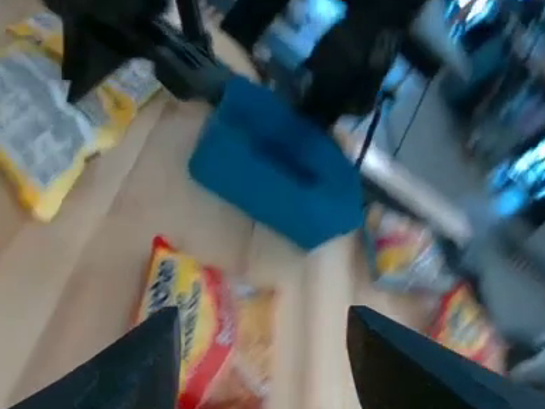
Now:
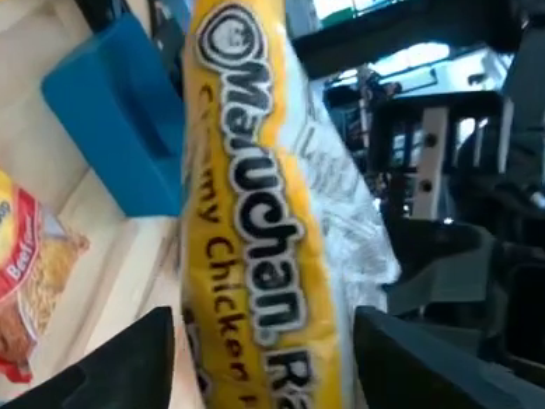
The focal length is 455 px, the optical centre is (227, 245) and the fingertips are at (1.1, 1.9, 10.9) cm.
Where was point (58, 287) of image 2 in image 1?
[267, 341]
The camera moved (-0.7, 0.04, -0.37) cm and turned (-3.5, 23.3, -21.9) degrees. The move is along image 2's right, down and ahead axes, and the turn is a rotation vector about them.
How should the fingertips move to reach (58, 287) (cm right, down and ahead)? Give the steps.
Same point in image 1: (267, 341)
Lens distortion: small, but the parallax is too slight for a reliable depth
Depth ≈ 32.2 cm
Right of the camera = (x - centre x) · depth / focal length = (58 - 227) · 32.2 / 455 = -12.0 cm
Down from the camera = (y - centre y) · depth / focal length = (287 - 245) · 32.2 / 455 = 3.0 cm
Offset = (right, down, depth) - fingertips = (-12.0, 3.0, 32.2) - (1.1, 1.9, 10.9) = (-13.1, 1.1, 21.3) cm
Would the fingertips close on that exact spot? no
